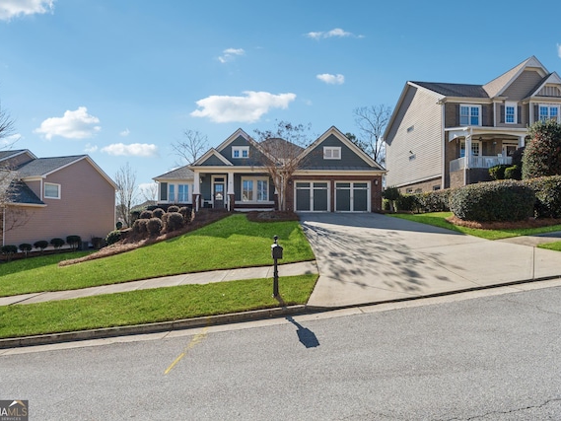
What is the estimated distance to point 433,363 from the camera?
13.1ft

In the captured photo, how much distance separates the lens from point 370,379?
373 centimetres

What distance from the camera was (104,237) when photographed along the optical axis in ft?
89.3

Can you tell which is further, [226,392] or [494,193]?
[494,193]

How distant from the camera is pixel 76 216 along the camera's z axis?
24693mm

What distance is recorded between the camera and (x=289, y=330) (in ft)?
18.0

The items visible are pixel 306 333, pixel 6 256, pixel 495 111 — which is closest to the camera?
pixel 306 333

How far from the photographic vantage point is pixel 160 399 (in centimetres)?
365

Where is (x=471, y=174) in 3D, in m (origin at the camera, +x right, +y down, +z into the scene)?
(11.99, -2.29, 21.08)

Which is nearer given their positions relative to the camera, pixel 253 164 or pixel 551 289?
pixel 551 289

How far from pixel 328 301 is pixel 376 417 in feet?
12.0

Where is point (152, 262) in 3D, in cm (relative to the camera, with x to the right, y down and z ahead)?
(-452, 184, 1187)

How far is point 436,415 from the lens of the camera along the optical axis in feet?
9.82

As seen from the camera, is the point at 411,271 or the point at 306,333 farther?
the point at 411,271

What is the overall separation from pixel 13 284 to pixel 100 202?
55.6 ft

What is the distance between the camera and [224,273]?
31.1 feet

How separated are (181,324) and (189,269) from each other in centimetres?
424

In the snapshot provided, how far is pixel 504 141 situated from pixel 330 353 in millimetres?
25985

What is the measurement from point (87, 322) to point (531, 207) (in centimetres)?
1483

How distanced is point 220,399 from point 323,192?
19353mm

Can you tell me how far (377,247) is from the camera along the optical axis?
36.5 feet

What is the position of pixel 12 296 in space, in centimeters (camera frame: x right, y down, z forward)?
(-760, 243, 955)

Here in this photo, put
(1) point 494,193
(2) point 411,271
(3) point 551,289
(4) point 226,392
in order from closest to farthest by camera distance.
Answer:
(4) point 226,392
(3) point 551,289
(2) point 411,271
(1) point 494,193
